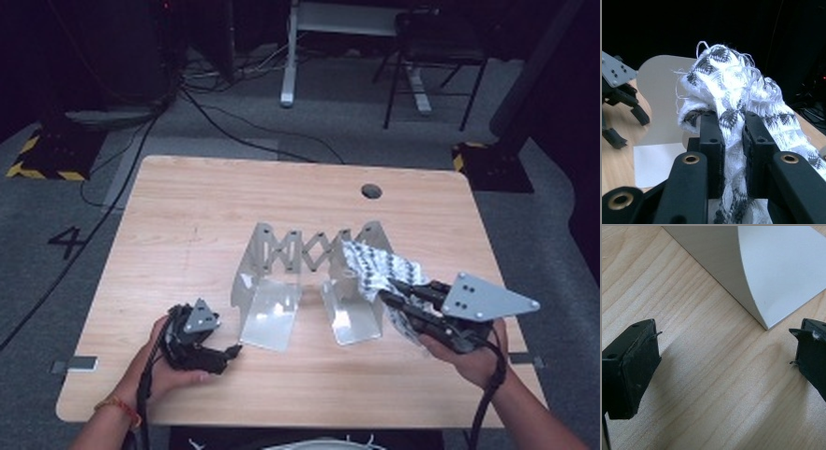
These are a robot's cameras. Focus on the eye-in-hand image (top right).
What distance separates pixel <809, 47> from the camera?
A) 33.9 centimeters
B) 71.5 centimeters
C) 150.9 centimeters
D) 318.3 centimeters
C
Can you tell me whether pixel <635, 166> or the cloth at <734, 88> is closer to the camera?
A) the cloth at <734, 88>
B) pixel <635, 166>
A
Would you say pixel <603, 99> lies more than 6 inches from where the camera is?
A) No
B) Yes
B
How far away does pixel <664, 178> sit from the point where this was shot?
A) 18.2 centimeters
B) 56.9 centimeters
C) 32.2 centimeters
C
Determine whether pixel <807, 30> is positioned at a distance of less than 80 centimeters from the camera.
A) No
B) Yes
A
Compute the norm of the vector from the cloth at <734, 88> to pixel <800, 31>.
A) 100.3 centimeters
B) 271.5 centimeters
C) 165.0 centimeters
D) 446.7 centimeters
C
